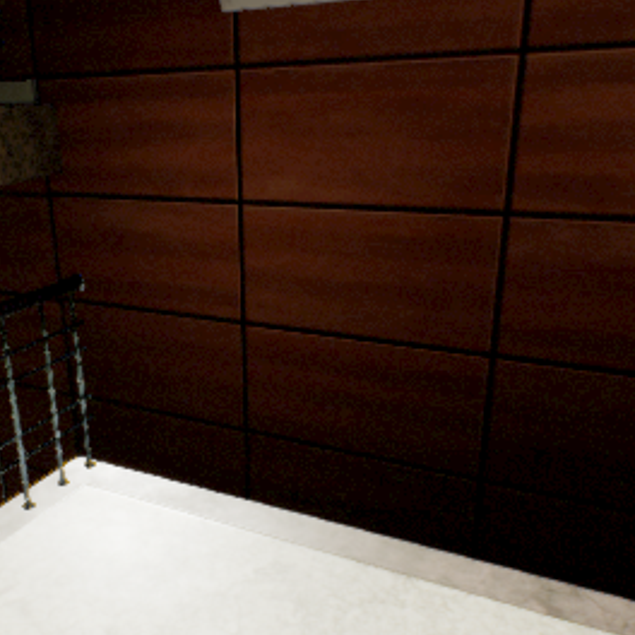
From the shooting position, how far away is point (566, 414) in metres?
2.83

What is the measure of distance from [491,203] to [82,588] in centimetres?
205

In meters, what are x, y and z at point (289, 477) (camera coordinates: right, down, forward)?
(-0.14, 0.71, 3.36)

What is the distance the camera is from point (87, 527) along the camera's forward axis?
321cm

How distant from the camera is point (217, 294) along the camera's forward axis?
325 centimetres

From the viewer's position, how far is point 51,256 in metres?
3.55

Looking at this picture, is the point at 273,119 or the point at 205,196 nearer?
the point at 273,119

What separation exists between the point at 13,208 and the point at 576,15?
8.11 ft

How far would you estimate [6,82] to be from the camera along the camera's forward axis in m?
3.36

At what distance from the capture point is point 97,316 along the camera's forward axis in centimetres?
354

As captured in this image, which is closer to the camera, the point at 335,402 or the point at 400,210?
the point at 400,210

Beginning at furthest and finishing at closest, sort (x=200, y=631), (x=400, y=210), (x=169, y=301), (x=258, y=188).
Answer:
(x=169, y=301)
(x=258, y=188)
(x=400, y=210)
(x=200, y=631)

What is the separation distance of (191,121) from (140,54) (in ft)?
1.12

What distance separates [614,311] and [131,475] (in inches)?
88.8

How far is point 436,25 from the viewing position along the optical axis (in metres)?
2.65

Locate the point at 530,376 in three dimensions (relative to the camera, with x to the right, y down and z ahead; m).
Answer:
(0.72, 0.22, 2.84)

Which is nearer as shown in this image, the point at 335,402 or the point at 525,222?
the point at 525,222

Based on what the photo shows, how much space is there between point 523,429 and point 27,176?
7.30 feet

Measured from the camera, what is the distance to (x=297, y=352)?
3.18m

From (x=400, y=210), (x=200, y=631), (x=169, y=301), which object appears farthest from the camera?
(x=169, y=301)

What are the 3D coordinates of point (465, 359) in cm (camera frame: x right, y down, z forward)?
(51, 16, 292)

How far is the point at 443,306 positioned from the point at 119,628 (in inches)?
64.8

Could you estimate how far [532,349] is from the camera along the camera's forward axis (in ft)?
9.25
